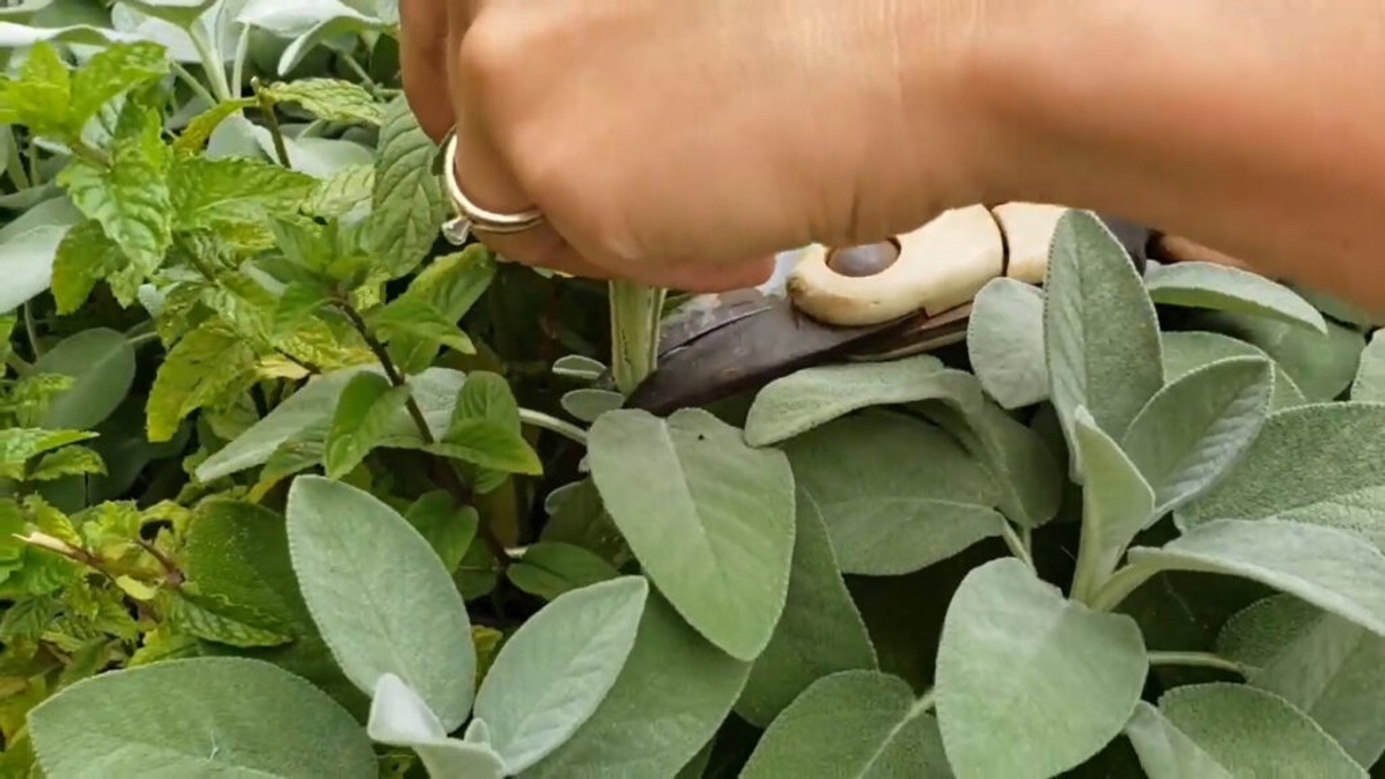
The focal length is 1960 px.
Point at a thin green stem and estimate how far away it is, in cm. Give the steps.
Pixel: (425, 432)
Edges: (345, 300), (506, 564)
Apparent size = √((506 − 345)² + (564 − 300)²) = 309 px
Actual size ≈ 7.2 cm
Depth = focal length × actual size / apparent size = 1960 × 7.2 / 309 = 45.7 cm
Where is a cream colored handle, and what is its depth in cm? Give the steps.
Pixel: (932, 267)
Edges: (797, 304), (1065, 211)
Apparent size = √((1065 − 797)² + (304 − 211)²) = 284 px
Actual size ≈ 6.9 cm
Depth = focal length × actual size / apparent size = 1960 × 6.9 / 284 = 47.6 cm
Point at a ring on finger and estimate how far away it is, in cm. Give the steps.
Pixel: (474, 211)
Edges: (442, 171), (506, 234)
Apparent size = √((506 − 442)² + (234 − 171)²) = 90 px
Actual size ≈ 1.9 cm
Depth = focal length × actual size / apparent size = 1960 × 1.9 / 90 = 41.4 cm
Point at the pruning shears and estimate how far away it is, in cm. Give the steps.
Pixel: (867, 302)
Edges: (630, 394), (1232, 261)
Apparent size = √((1232 − 630)² + (394 − 261)²) = 617 px
Actual size ≈ 14.8 cm
Depth = focal length × actual size / apparent size = 1960 × 14.8 / 617 = 47.0 cm
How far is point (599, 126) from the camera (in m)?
0.366
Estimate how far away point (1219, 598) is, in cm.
44.2
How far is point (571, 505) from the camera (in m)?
0.457
